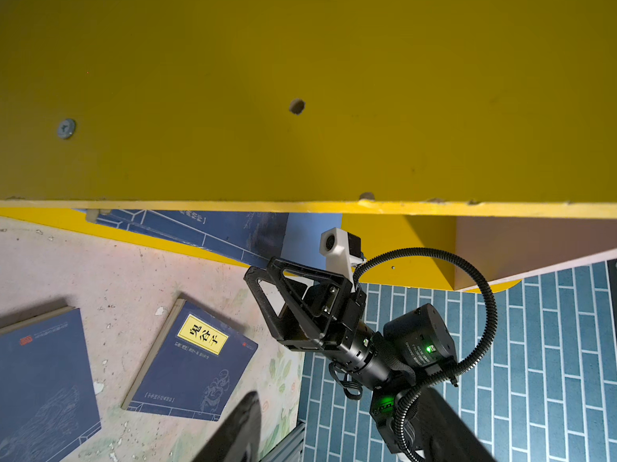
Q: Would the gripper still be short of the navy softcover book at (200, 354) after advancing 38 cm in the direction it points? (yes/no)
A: no
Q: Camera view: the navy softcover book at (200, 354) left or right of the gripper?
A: left
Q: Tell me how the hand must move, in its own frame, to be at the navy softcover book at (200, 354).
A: left by 20.4 cm / down by 22.7 cm / forward by 23.3 cm
